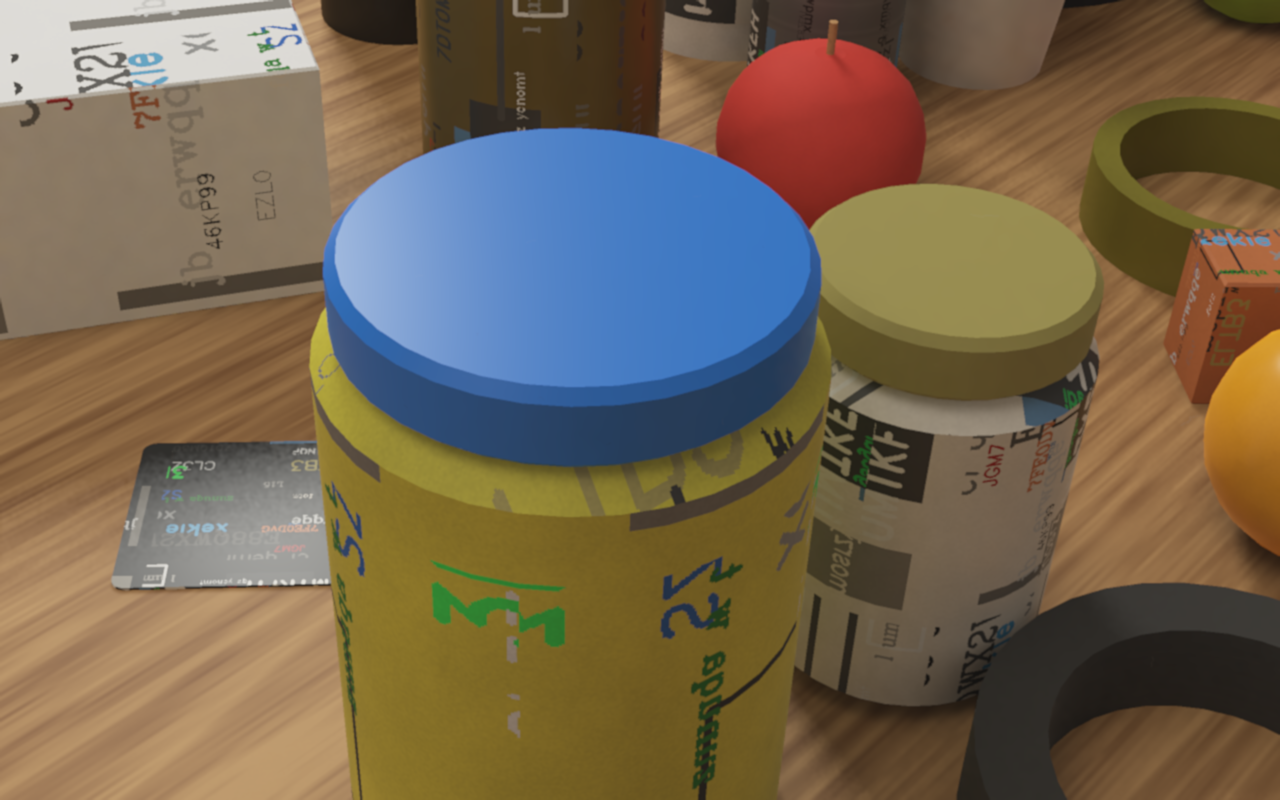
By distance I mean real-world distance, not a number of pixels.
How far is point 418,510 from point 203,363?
0.23 meters

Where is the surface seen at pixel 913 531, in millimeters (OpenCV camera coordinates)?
(55, 27, 351)

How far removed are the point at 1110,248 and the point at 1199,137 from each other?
0.07 meters

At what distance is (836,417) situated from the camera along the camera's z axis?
0.34m

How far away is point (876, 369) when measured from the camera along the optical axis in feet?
1.10

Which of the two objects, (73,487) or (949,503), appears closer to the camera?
(949,503)

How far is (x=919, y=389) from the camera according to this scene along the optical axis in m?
0.33

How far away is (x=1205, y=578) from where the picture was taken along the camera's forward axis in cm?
42.6

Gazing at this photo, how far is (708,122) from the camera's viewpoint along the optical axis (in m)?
0.60

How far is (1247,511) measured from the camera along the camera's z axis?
16.34 inches

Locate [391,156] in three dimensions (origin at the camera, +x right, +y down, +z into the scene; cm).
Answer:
(-8.2, -8.1, 57.4)

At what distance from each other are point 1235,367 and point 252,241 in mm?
267

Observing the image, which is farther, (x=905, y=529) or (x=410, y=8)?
(x=410, y=8)

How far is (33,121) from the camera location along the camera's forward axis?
1.476 feet

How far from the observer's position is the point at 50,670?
1.275ft

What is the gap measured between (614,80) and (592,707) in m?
0.26

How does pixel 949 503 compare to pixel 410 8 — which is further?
pixel 410 8

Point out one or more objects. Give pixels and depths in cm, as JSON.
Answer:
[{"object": "jar", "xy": [942, 434], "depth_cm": 33.5}]
